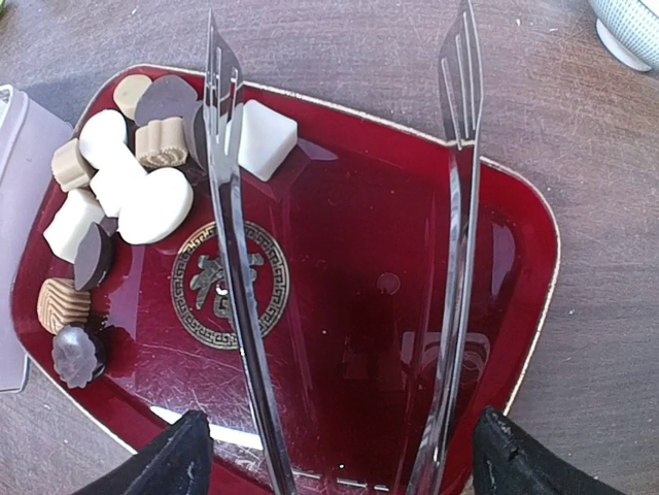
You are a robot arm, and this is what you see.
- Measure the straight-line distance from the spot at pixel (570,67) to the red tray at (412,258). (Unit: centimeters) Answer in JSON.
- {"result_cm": 14.6}
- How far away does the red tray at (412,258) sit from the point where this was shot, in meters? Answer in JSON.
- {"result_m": 0.136}
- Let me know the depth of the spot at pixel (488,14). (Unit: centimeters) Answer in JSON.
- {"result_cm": 15.8}
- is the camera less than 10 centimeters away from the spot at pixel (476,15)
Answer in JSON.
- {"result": false}
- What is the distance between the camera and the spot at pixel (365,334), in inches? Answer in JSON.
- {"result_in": 5.2}
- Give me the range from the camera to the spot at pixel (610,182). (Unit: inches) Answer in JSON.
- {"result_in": 5.2}
